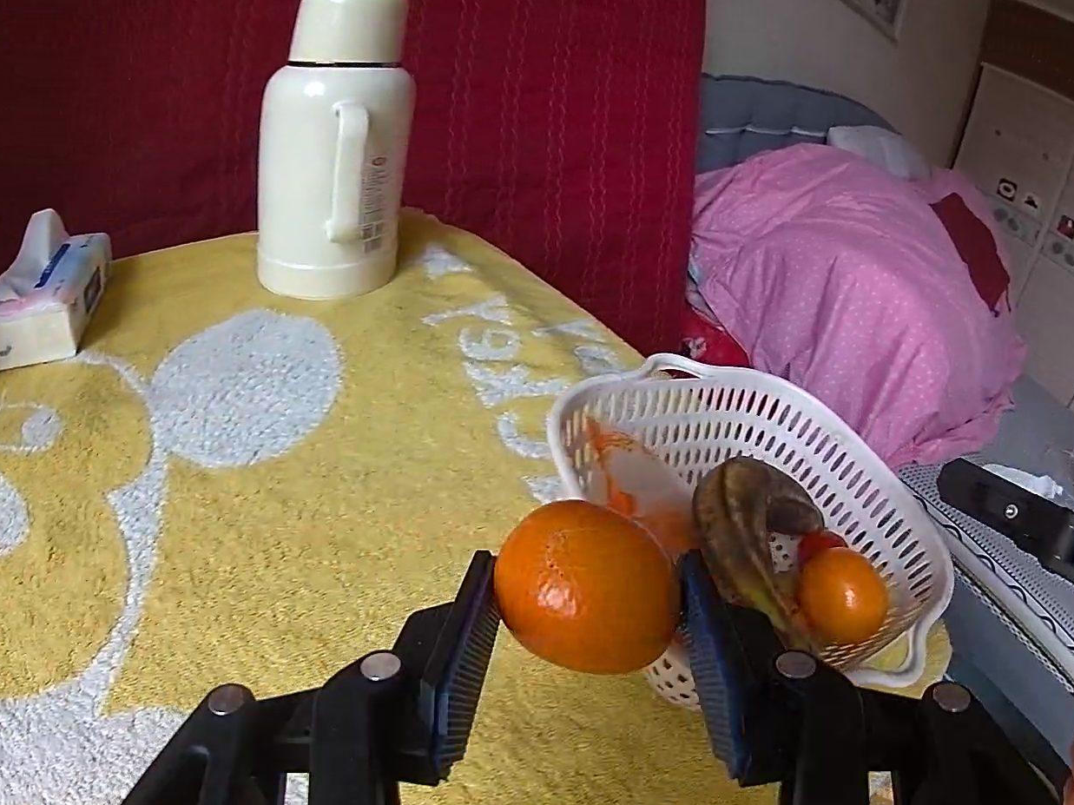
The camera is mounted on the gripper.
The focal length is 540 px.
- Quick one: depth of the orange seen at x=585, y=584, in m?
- Around 0.100 metres.
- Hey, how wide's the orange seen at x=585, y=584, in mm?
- 40 millimetres wide.
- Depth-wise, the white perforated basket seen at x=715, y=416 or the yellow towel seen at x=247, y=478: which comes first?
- The yellow towel sits closer.
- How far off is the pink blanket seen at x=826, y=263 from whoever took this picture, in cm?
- Somewhere near 102.9 centimetres.
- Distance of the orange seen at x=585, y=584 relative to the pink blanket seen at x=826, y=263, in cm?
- Best guess: 112.9 centimetres.
